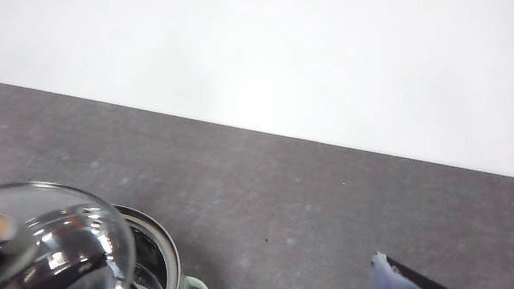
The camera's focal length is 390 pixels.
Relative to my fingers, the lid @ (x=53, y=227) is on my left.
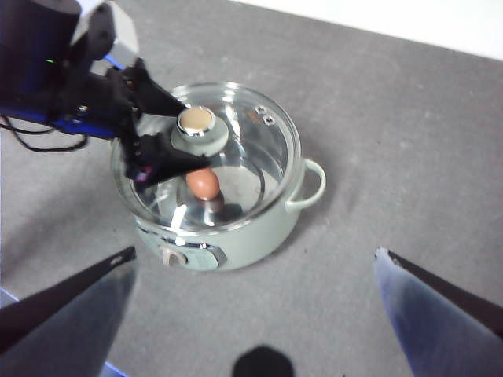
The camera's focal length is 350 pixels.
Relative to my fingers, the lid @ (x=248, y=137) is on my left.
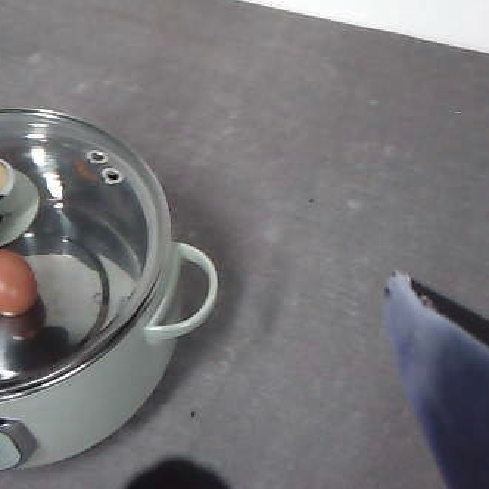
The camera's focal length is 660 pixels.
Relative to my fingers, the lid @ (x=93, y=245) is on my left.
